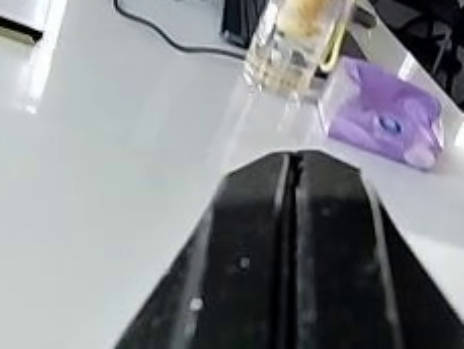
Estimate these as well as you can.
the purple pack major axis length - 13 centimetres.
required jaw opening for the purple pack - 8 centimetres.
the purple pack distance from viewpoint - 60 centimetres.
